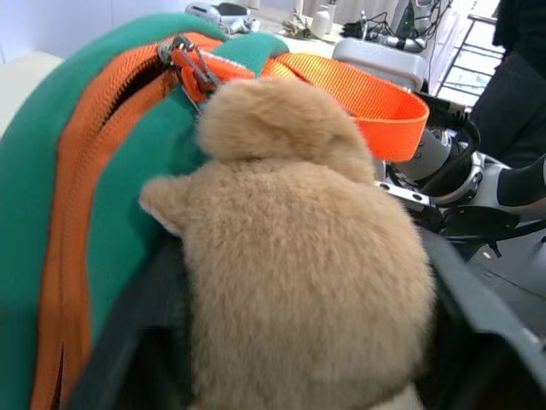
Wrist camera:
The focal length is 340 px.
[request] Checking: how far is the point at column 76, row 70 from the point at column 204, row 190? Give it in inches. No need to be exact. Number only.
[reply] 2
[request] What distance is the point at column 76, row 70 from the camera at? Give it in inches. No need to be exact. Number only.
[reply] 4
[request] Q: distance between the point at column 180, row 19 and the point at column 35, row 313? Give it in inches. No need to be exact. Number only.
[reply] 4
